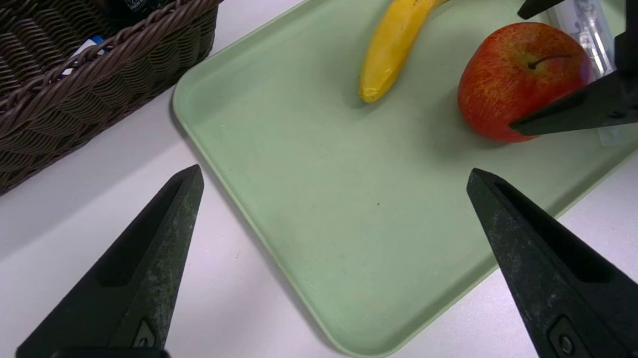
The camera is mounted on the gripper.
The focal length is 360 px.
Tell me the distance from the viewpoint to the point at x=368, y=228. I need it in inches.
Approximately 10.7 inches

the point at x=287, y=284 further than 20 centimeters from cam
Yes

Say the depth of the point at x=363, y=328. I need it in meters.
Approximately 0.250 meters

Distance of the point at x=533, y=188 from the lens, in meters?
Approximately 0.282 meters

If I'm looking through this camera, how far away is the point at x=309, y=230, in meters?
Approximately 0.271 meters

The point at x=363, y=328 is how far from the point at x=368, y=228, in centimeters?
Approximately 7.2 centimeters

